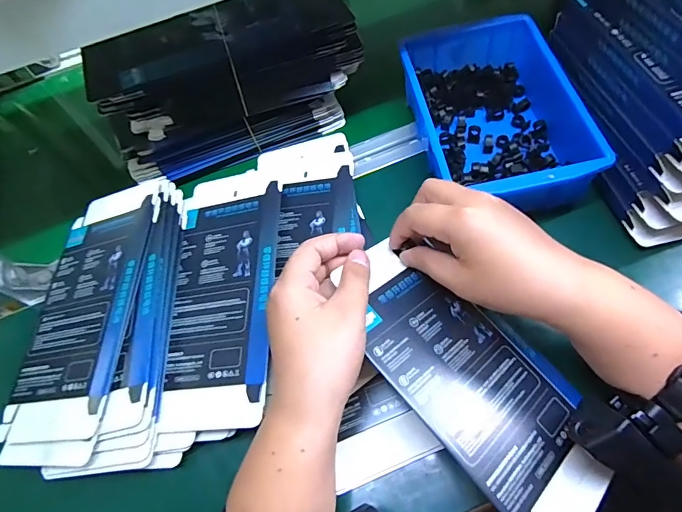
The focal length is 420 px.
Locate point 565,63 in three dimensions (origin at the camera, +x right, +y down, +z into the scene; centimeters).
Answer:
(20.9, -17.9, 37.9)

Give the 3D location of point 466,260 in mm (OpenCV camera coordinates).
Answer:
(80, 3, 263)

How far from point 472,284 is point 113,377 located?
0.272 metres

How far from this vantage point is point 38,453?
0.342 metres

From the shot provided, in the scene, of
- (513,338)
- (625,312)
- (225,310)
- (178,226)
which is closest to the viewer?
(625,312)

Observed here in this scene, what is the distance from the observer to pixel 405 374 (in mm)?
274

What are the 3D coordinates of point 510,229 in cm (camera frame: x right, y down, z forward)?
(10.6, -1.7, 25.7)

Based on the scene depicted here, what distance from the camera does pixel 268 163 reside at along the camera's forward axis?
1.432 feet

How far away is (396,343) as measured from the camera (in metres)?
0.286

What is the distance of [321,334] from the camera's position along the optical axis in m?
0.254

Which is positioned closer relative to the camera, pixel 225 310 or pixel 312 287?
pixel 312 287

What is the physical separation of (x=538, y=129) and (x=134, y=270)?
39.3 centimetres

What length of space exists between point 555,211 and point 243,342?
28.9 cm

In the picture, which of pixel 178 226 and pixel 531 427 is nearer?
pixel 531 427

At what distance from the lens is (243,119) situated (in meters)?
0.425

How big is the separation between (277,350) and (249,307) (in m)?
0.080

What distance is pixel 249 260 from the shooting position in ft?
1.175

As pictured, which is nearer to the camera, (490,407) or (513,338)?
(490,407)

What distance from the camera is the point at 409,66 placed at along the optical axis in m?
0.397

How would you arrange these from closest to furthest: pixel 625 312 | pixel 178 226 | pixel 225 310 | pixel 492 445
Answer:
pixel 625 312 → pixel 492 445 → pixel 225 310 → pixel 178 226

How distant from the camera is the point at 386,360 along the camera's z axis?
10.93 inches

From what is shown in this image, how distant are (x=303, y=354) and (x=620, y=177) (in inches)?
11.95

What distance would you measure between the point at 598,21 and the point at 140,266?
1.415 feet
